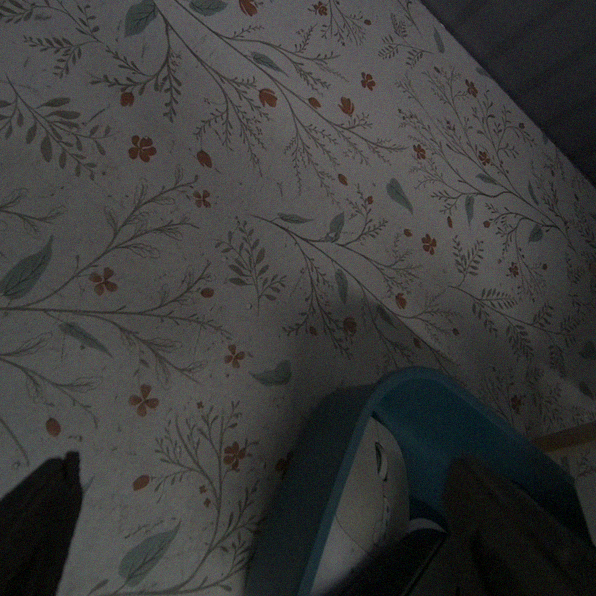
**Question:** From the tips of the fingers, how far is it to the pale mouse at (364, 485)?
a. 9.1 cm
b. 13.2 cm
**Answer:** b

